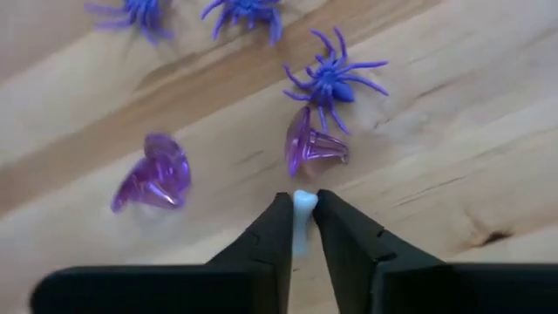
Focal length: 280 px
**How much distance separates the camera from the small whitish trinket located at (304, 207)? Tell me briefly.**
About 9.5 cm.

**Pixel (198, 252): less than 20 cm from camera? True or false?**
true

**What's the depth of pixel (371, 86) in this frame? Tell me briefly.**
The depth is 8.8 cm.

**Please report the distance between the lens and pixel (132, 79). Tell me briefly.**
8.9 cm, roughly.

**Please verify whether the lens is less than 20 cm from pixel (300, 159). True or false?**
true

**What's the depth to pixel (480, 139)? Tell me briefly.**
9.1 cm or so.

